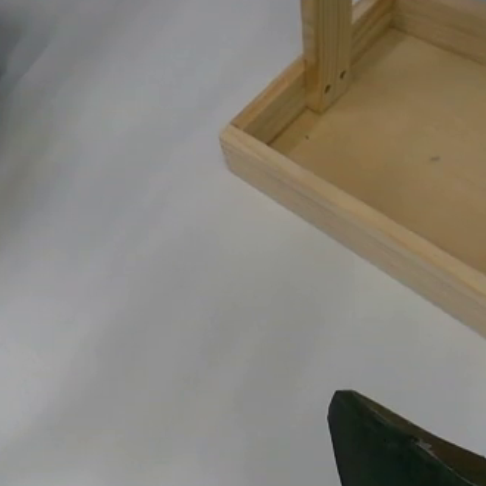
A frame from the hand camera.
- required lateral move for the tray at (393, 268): Right.
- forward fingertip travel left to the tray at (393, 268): 9.7 in.
